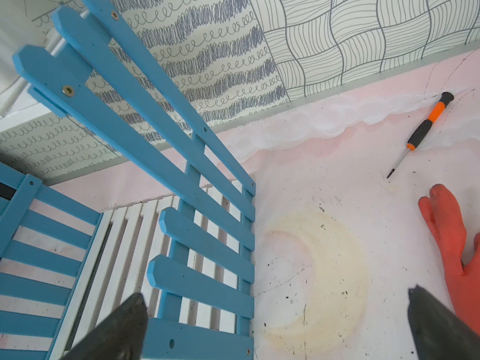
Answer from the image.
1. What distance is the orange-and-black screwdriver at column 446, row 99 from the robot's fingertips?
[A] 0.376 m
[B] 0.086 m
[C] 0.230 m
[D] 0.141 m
[A]
